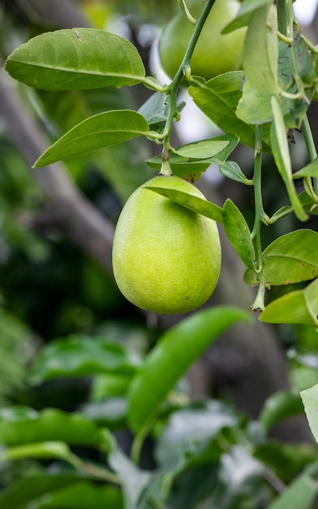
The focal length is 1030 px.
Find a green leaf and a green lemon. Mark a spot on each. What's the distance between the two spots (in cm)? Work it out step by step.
Green leaf: at (75, 61), depth ≈ 58.2 cm
Green lemon: at (165, 250), depth ≈ 59.2 cm
Gap in the image plane ≈ 11.8 cm
Depth gap = 59.2 - 58.2 = 1.0 cm
Total distance = √(gap in the image plane² + depth gap²) = √(11.8² + 1.0²) = 11.8 cm
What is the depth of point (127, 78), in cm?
60.2
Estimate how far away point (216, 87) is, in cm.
61.0
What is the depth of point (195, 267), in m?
0.596
